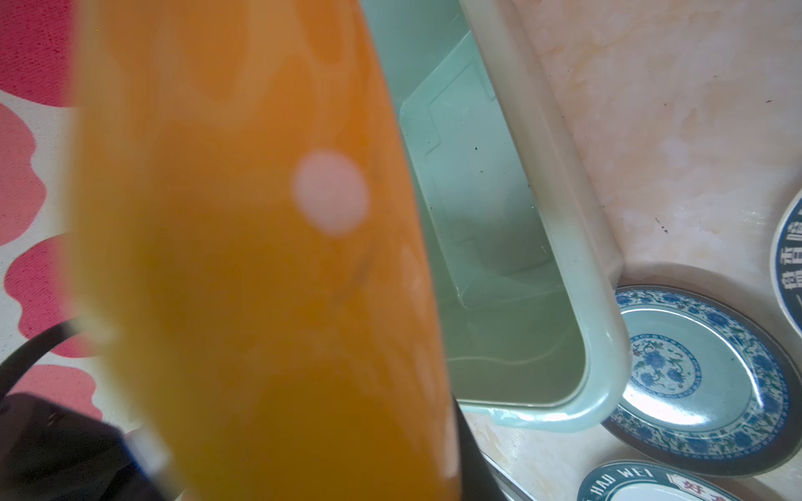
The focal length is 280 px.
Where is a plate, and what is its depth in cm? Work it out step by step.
Pixel: (708, 413)
Edges: (698, 473), (715, 301)
Span in pixels = √((715 − 698)² + (473 − 301)²) = 173 px
True span ≈ 13.9 cm
Depth = focal length × true span ÷ span in pixels = 280 × 13.9 ÷ 173 = 22.5 cm
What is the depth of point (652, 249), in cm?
24.8
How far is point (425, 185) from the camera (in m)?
0.408
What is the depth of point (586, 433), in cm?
30.7
